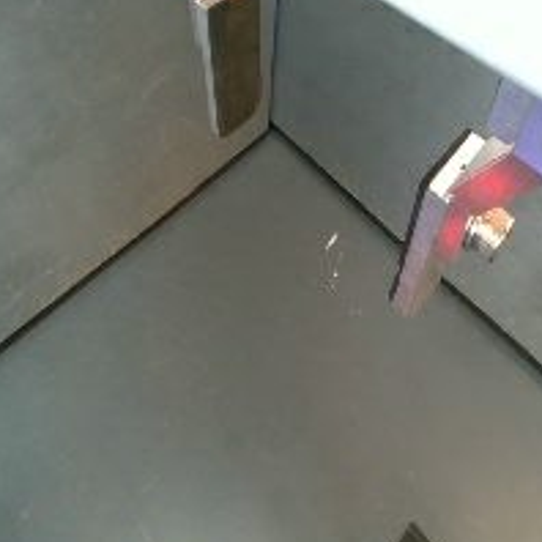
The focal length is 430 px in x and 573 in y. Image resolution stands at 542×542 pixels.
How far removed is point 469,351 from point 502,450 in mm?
59

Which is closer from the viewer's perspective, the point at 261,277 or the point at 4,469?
the point at 4,469

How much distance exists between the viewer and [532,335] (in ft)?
1.015

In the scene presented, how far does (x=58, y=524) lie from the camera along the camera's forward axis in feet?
0.888

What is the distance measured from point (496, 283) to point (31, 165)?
36.3 centimetres

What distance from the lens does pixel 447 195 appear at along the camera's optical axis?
105 millimetres

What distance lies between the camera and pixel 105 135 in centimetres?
35.6

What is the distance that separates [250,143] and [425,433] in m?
0.264

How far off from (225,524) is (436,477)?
5.48 inches

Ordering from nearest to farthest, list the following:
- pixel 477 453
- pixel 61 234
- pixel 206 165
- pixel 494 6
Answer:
1. pixel 494 6
2. pixel 477 453
3. pixel 61 234
4. pixel 206 165

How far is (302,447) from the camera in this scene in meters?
0.290

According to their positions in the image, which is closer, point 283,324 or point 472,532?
point 472,532

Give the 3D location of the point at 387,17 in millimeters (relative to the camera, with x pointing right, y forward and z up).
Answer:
(93, 339, 152)

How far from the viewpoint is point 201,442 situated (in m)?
0.293

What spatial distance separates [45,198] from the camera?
336mm

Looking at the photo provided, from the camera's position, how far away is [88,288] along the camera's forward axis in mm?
355

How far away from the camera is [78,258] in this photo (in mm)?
349

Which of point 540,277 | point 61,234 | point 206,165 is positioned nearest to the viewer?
point 540,277

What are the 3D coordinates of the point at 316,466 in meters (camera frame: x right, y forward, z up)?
(0.030, 0.283, -0.098)

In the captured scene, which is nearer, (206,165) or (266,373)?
(266,373)

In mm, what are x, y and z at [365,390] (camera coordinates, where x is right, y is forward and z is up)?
(69, 308, -65)

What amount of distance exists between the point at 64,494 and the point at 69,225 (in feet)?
0.501

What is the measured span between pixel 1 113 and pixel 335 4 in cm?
27.2
